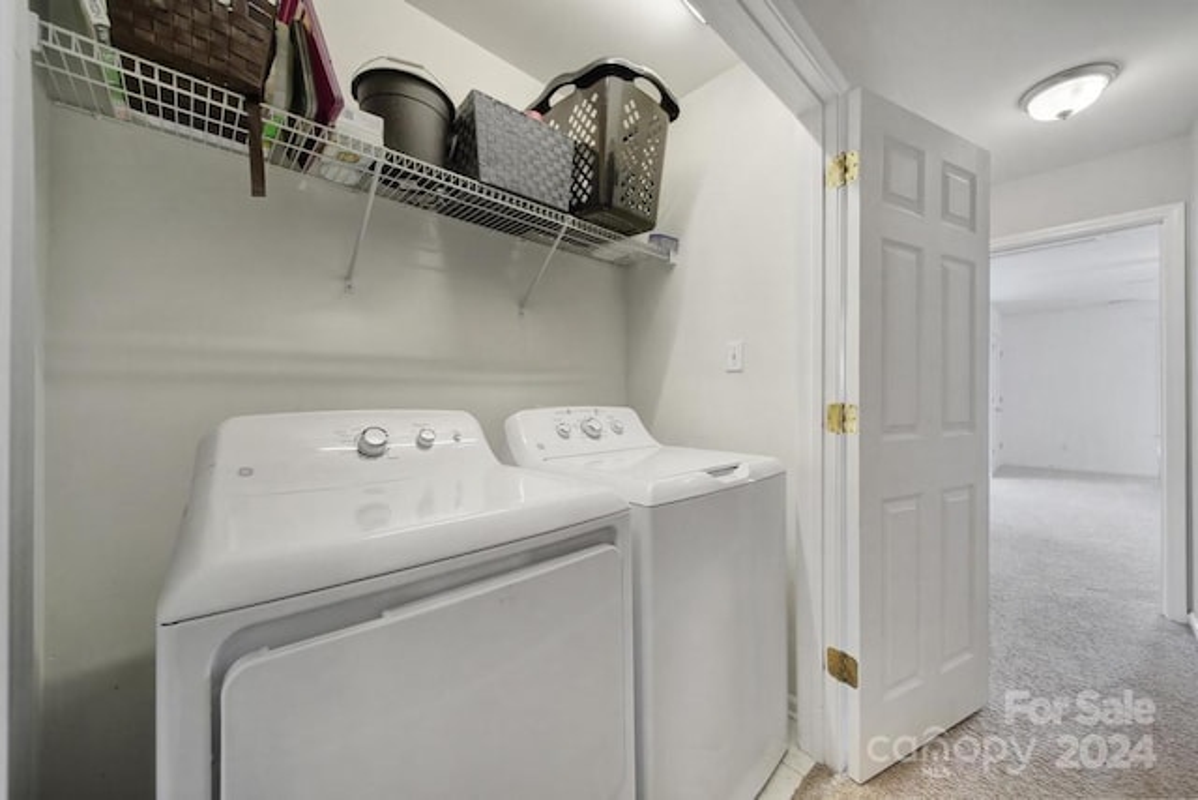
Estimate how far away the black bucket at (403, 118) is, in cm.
120.6
